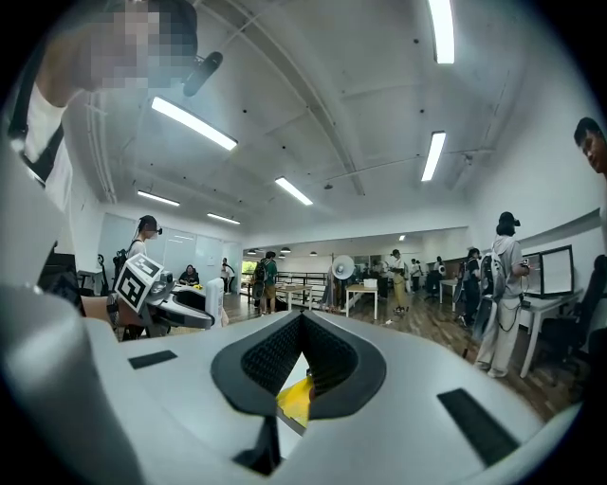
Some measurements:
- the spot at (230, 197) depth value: 483.2 centimetres
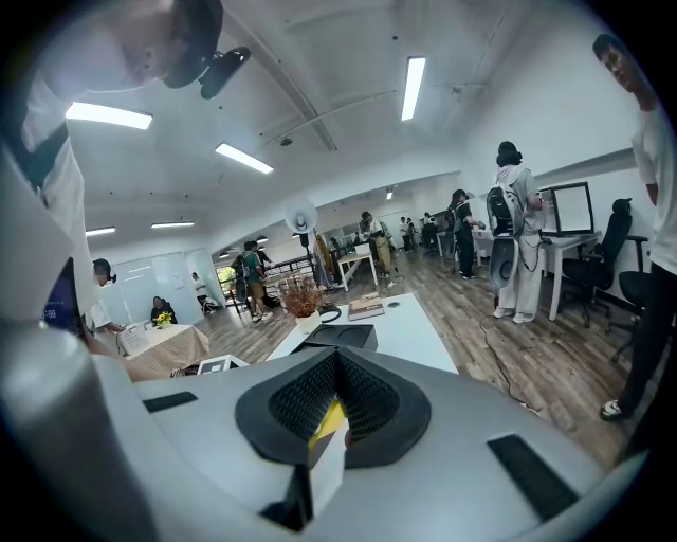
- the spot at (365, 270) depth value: 549.9 centimetres
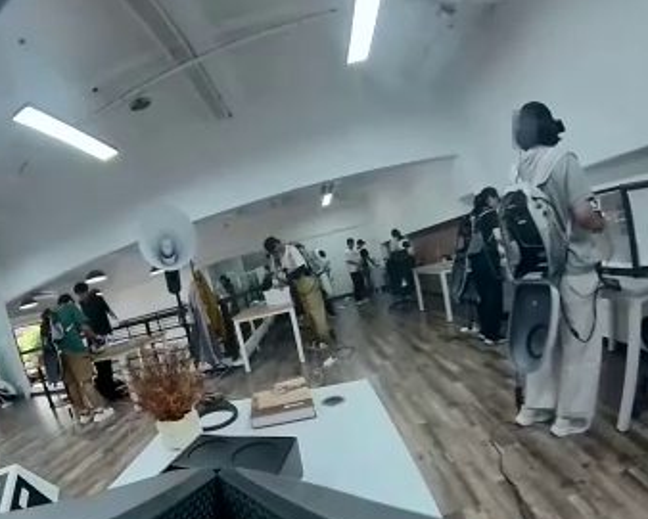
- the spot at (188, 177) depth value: 383.4 centimetres
